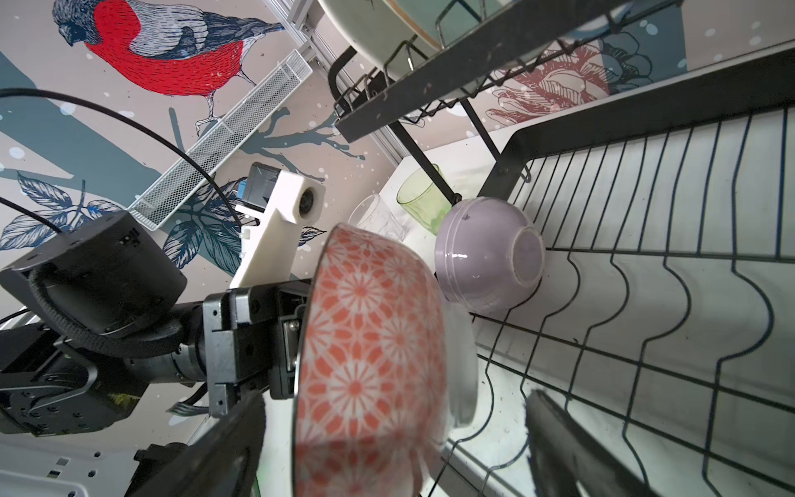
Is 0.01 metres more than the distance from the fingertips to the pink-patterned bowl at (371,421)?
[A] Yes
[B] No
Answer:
[B]
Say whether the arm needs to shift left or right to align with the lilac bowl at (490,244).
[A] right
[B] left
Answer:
[A]
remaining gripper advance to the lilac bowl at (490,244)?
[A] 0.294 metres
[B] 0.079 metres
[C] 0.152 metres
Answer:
[C]
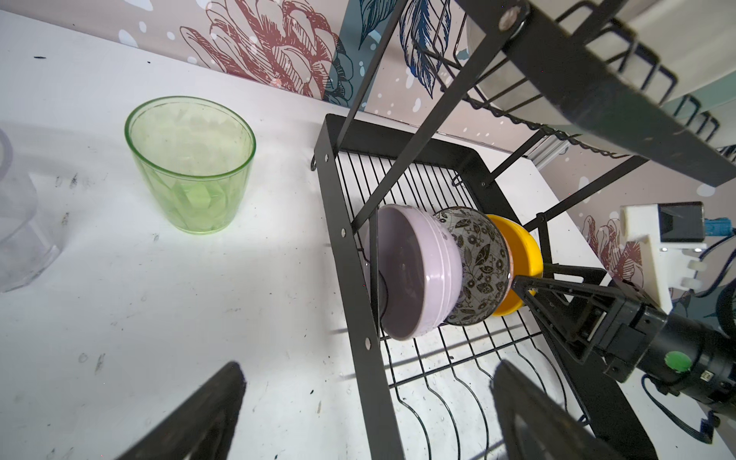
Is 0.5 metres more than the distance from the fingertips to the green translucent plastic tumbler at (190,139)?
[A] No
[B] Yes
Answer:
[B]
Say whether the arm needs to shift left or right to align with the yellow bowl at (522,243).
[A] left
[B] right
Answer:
[B]
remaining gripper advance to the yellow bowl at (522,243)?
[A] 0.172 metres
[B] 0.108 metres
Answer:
[A]
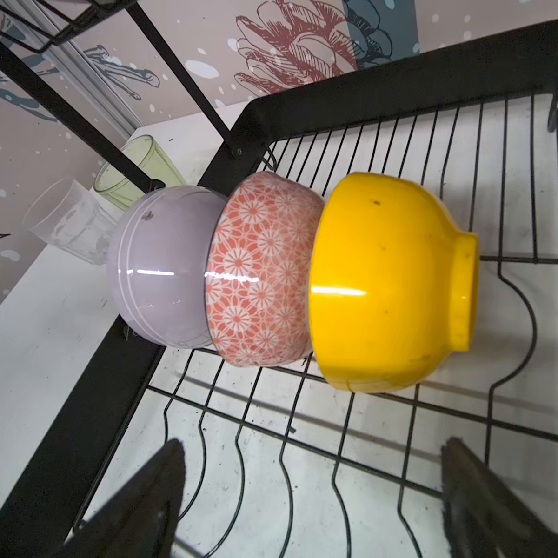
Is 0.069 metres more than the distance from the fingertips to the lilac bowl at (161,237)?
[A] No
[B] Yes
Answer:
[A]
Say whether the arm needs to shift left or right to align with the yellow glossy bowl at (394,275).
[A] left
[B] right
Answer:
[B]
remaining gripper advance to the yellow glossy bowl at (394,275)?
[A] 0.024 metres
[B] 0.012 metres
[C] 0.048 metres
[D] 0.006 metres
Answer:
[C]
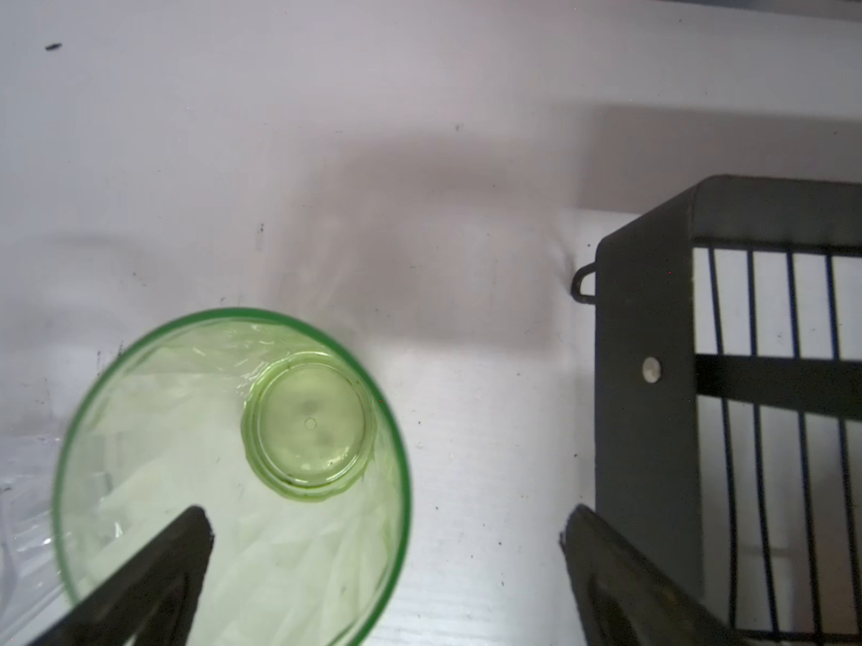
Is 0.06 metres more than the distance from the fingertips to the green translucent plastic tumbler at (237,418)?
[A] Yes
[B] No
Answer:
[B]
